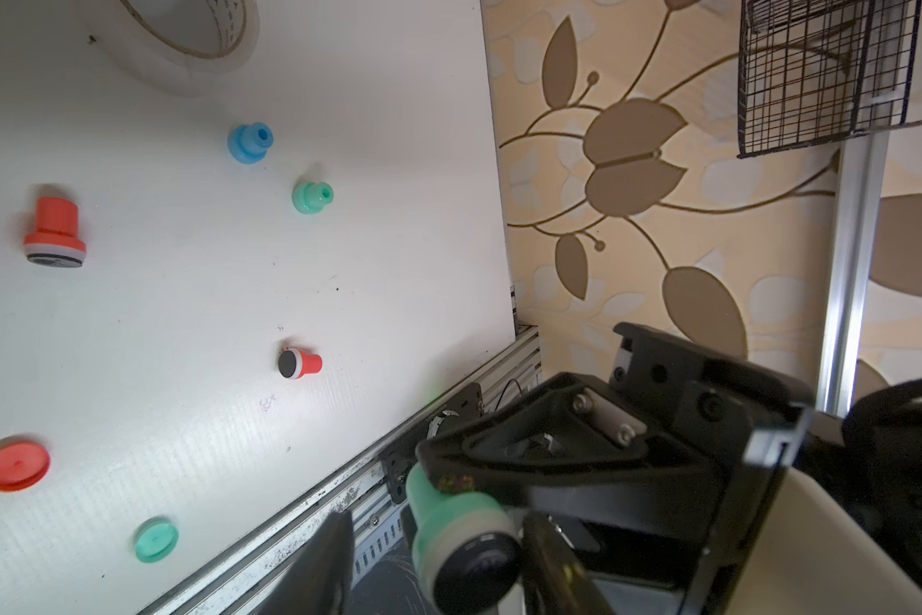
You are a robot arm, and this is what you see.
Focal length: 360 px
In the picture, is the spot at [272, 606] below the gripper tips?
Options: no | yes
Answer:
yes
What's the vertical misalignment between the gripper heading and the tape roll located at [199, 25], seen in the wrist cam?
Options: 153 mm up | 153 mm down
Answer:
153 mm up
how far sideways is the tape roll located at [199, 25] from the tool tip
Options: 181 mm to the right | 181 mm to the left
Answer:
181 mm to the left
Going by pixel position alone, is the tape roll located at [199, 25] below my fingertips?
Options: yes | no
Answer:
no
